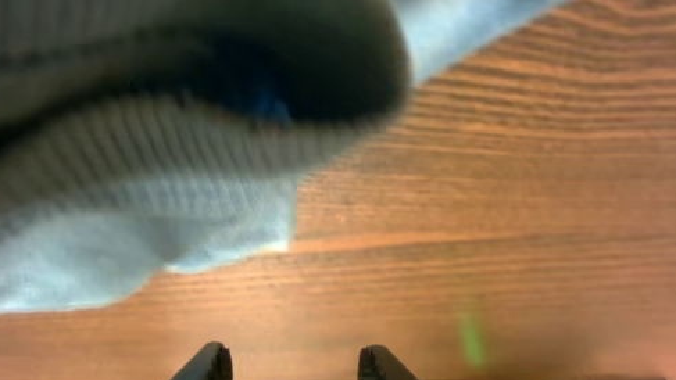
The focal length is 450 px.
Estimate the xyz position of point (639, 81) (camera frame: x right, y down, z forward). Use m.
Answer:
(0.076, -0.028, 0.123)

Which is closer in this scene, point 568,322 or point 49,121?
point 49,121

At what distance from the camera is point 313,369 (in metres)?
0.277

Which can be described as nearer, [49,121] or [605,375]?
[49,121]

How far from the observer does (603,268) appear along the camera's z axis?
207 mm

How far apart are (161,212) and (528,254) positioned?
14.7cm

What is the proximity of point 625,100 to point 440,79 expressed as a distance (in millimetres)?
53

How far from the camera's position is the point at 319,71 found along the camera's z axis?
0.309ft

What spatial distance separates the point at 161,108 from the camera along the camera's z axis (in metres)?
0.088

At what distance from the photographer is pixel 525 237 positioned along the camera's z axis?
0.179 meters

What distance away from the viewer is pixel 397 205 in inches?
6.03

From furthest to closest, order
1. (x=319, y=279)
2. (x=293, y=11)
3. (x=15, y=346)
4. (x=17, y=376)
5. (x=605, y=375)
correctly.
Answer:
(x=605, y=375), (x=17, y=376), (x=15, y=346), (x=319, y=279), (x=293, y=11)

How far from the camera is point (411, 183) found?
0.145m

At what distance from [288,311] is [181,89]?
0.142 meters

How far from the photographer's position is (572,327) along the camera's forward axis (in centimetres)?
26.4

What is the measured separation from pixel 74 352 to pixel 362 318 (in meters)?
0.154

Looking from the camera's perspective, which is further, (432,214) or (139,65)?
(432,214)

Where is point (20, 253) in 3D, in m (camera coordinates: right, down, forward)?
(-0.078, 0.015, 0.102)

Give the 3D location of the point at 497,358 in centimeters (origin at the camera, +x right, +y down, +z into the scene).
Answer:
(10.0, 10.7, 29.2)

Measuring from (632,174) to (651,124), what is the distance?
0.075 feet

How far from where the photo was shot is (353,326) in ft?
0.754

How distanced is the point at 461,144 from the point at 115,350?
20.3 cm

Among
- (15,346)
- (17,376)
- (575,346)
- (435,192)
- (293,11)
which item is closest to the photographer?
(293,11)
